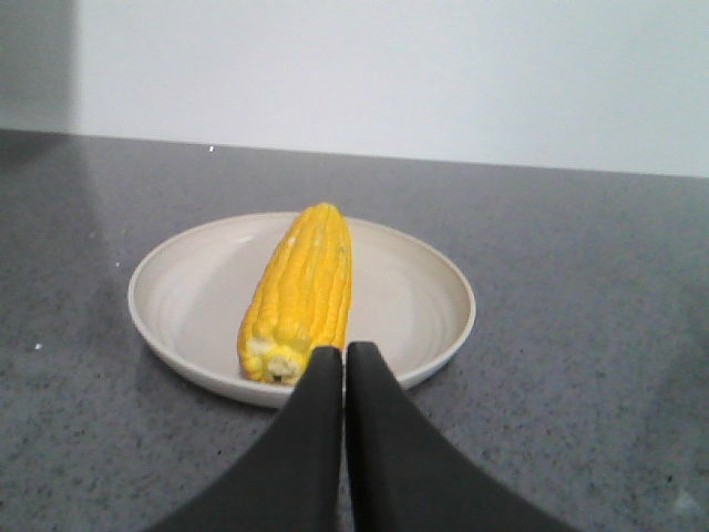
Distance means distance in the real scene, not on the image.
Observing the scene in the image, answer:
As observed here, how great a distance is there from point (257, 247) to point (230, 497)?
331mm

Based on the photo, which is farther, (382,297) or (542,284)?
(542,284)

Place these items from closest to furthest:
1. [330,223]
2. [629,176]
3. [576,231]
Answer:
[330,223]
[576,231]
[629,176]

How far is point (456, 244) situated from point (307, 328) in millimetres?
230

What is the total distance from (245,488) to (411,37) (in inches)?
23.58

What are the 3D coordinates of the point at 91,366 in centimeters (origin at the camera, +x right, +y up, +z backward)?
(-12.7, -6.3, -27.8)

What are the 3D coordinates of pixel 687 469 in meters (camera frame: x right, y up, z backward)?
(0.157, -0.104, -0.251)

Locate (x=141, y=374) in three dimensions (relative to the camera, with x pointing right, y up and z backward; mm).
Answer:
(-101, -66, -278)

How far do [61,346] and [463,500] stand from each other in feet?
0.93

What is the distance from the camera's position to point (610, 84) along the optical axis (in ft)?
2.04

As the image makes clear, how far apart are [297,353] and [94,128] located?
503 mm

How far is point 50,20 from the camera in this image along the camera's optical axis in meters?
0.59

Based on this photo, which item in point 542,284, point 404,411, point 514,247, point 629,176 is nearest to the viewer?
point 404,411

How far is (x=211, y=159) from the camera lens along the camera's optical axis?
0.60 m

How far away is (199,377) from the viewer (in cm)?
24.5

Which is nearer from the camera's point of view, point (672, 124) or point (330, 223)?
point (330, 223)

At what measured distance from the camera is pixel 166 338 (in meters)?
0.29

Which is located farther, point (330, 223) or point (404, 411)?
point (330, 223)

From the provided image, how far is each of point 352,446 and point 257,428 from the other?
0.17 meters

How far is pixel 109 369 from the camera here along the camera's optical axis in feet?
0.91

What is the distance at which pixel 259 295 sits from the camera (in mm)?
278

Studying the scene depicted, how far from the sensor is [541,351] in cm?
32.4

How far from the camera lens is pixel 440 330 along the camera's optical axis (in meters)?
0.32
